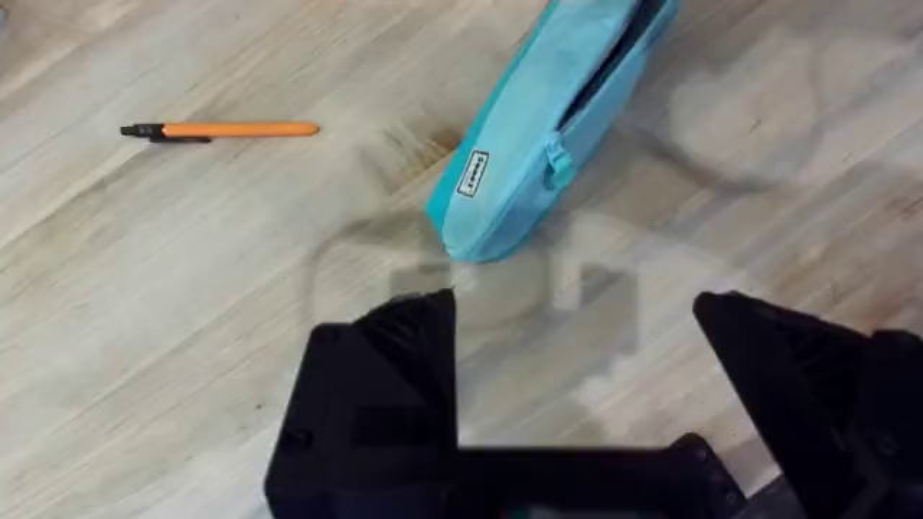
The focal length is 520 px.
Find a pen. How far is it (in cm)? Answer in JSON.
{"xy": [165, 131], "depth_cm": 39.3}
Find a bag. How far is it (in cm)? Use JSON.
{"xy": [563, 92], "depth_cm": 31.3}
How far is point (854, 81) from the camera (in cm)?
41.5
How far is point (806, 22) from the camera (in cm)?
41.3
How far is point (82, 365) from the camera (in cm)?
40.1
